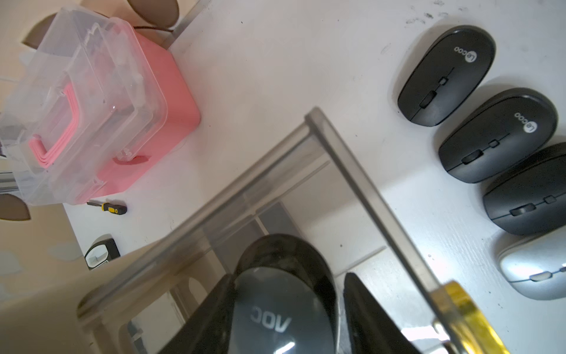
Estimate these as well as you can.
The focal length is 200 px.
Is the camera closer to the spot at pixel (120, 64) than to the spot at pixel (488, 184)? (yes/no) No.
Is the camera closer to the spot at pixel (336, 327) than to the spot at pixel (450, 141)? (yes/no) Yes.
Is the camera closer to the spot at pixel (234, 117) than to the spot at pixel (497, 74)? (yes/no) No.
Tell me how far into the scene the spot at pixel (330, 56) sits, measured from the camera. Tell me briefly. Looking through the camera, the spot at pixel (330, 56) is about 25.5 cm away.
